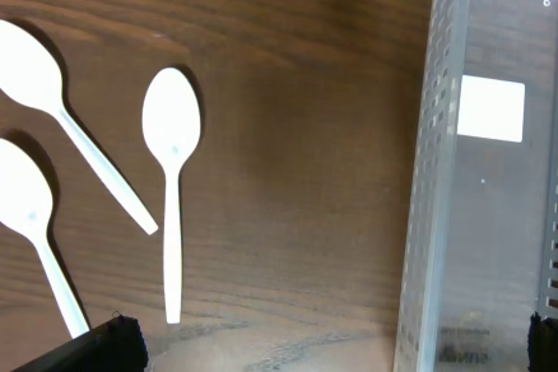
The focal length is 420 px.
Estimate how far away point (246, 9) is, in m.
0.29
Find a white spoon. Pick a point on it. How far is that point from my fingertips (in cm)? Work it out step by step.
Where the fingertips would meet: pixel (327, 340), depth ≈ 9.5 cm
White spoon: pixel (171, 121), depth ≈ 28.2 cm
Ahead = object depth − fingertip depth = 28.2 − 9.5 = 18.7 cm
Right of the fingertips ≈ -10.8 cm
Down from the fingertips ≈ -8.3 cm
Straight-line distance = √(ahead² + right² + down²) = √(18.7² + (-10.8)² + (-8.3)²) = 23.1 cm
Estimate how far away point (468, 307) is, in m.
0.30
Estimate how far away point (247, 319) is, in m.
0.28
